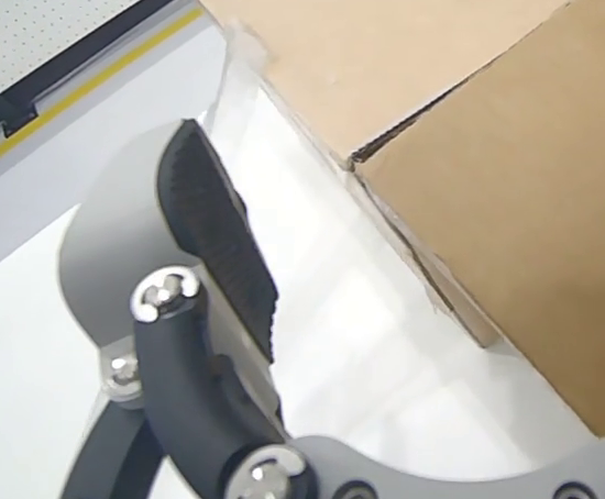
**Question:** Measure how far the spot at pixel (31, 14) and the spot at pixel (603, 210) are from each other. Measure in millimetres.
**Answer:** Approximately 2469 millimetres

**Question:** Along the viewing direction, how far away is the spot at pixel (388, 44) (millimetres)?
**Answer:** Approximately 196 millimetres

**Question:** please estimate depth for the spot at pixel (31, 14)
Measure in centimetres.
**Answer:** Approximately 215 centimetres

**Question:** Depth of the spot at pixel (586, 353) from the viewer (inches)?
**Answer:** Approximately 4 inches

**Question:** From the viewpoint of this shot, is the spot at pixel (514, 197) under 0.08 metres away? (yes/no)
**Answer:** No

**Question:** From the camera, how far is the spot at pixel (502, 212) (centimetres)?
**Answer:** Approximately 13 centimetres

